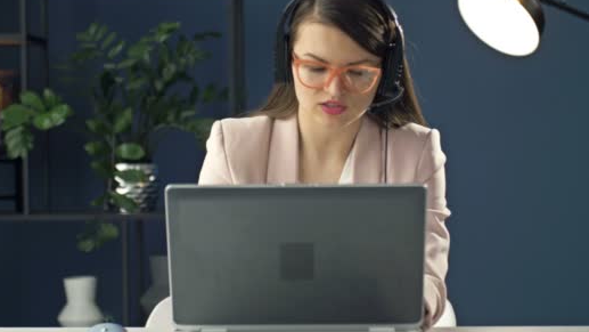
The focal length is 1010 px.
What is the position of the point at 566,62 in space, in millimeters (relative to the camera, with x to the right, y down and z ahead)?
(1010, -384, 3716)

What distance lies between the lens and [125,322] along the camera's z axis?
3466 millimetres

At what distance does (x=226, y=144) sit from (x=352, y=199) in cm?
78

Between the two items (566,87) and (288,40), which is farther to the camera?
(566,87)

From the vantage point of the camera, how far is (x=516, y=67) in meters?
3.73

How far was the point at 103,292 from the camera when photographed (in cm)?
380

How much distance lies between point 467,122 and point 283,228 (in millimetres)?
2384

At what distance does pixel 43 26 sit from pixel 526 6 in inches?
82.5

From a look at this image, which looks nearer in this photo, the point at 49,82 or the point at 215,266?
the point at 215,266

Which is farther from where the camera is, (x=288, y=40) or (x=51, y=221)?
(x=51, y=221)

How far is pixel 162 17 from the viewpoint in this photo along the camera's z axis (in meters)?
3.75

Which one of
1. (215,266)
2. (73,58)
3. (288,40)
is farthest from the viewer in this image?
(73,58)

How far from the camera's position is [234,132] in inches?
87.6

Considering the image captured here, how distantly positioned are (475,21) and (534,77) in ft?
5.00

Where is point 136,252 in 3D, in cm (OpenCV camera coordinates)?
(-59, 32, 375)

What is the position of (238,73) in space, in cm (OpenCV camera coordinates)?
(-19, -32, 350)

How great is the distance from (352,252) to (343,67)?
0.53 meters

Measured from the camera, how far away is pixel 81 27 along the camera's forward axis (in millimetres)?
3760

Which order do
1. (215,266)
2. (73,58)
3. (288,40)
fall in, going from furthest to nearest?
1. (73,58)
2. (288,40)
3. (215,266)

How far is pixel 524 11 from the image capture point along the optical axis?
2.16 meters

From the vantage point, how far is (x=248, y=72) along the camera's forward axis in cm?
376

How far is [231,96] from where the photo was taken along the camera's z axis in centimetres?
336

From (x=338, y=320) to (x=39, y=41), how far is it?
237cm
